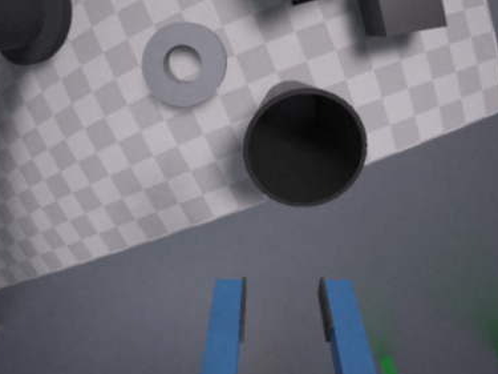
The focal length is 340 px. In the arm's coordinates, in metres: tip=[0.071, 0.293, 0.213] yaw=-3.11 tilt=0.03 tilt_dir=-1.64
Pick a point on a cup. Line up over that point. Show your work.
Cup: pixel (304, 145)
Spot straight below the gripper: (271, 144)
Error right in the picture ~ 0.025 m
Error up in the picture ~ 0.010 m
Picture right, in the arm's axes = (cos(yaw), sin(yaw)) = (cos(-3.11), sin(-3.11)) = (-1.000, -0.032)
Picture up, in the arm's axes = (-sin(yaw), cos(yaw)) = (0.032, -1.000)
Move = error right * picture right + error up * picture up = 0.025 * (-1.000, -0.032) + 0.010 * (0.032, -1.000) = (-0.025, -0.011) m
New position = tip + move = (0.071, 0.293) + (-0.025, -0.011) = (0.046, 0.282) m
Distance to move = sqrt((-0.025)**2 + (-0.011)**2) = 0.027 m
Lined up before the move (within 0.02 m)? 0.027 >= 0.02, so no
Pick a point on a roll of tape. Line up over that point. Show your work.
Roll of tape: pixel (161, 67)
Spot straight below the gripper: (271, 144)
Error right in the picture ~ -0.091 m
Error up in the picture ~ 0.071 m
Picture right, in the arm's axes = (cos(yaw), sin(yaw)) = (cos(-3.11), sin(-3.11)) = (-1.000, -0.032)
Picture up, in the arm's axes = (-sin(yaw), cos(yaw)) = (0.032, -1.000)
Move = error right * picture right + error up * picture up = -0.091 * (-1.000, -0.032) + 0.071 * (0.032, -1.000) = (0.093, -0.068) m
New position = tip + move = (0.071, 0.293) + (0.093, -0.068) = (0.164, 0.225) m
Distance to move = sqrt(0.093**2 + (-0.068)**2) = 0.115 m
Lined up before the move (within 0.02 m)? 0.115 >= 0.02, so no
